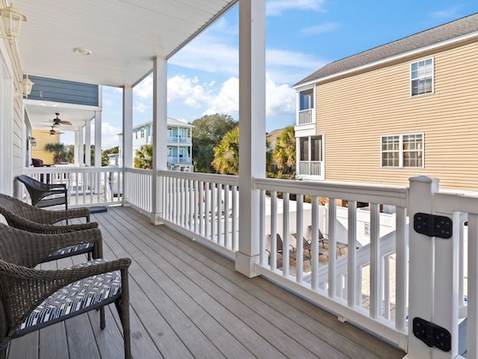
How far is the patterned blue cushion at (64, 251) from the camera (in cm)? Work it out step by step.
Opposite edges: (43, 260), (90, 257)
Physical span ≈ 31.2 cm
Span in the image = √((90 − 43)² + (260 − 257)²) = 47 px
Focal length ≈ 290 px
Depth = focal length × physical span ÷ span in the image = 290 × 31.2 ÷ 47 = 192.5 cm
